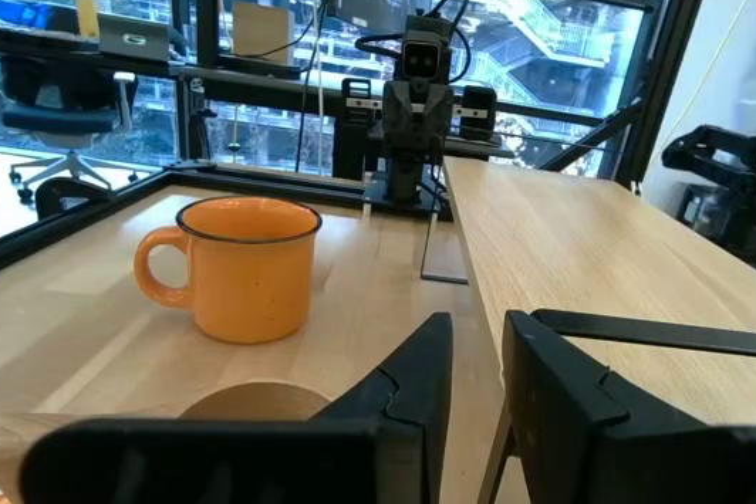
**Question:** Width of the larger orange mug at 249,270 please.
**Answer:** 13.9 cm

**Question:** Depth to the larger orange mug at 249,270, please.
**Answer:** 35.0 cm

